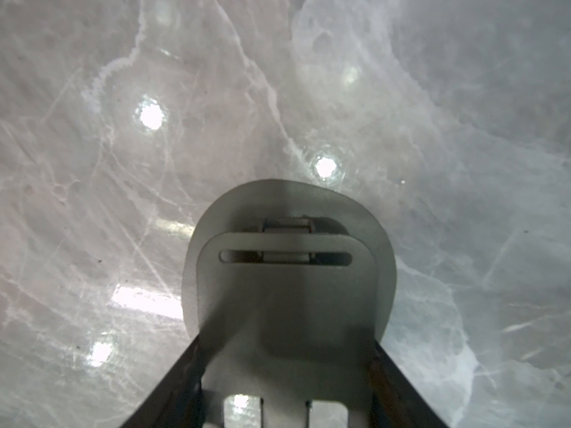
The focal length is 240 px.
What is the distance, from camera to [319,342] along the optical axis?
0.237 ft

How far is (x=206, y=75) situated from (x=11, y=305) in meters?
0.120

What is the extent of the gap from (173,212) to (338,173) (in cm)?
6.5

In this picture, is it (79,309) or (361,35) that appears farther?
(79,309)

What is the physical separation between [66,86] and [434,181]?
0.138 meters

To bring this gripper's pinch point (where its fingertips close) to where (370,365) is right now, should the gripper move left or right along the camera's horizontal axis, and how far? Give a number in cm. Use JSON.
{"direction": "right", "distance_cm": 2.6}

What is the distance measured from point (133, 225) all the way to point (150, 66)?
5.5cm

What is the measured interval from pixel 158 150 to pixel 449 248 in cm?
11.9

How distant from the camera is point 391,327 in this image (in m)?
0.105

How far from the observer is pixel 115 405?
113 millimetres

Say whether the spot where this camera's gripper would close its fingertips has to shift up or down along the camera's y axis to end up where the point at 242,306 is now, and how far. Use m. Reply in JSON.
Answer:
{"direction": "up", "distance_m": 0.023}

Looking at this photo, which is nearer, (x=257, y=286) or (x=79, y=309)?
(x=257, y=286)

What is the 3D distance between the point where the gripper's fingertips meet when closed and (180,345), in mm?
48

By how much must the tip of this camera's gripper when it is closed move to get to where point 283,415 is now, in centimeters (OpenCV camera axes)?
(-0.1, 1.0, -2.0)

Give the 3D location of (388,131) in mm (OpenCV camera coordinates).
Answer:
(38, -28, 88)

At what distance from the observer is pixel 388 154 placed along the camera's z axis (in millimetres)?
90

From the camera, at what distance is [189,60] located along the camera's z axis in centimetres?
8.2

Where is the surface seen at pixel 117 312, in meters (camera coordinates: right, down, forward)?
(-0.071, 0.039, 0.103)

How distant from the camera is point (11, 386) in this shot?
0.110 m

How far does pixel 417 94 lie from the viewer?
3.35 inches

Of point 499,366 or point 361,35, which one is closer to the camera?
point 361,35

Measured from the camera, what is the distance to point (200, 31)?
8.0 centimetres

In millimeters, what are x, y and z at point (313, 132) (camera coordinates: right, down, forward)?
(10, -28, 88)

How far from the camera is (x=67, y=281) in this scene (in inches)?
3.91

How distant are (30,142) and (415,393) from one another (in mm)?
146
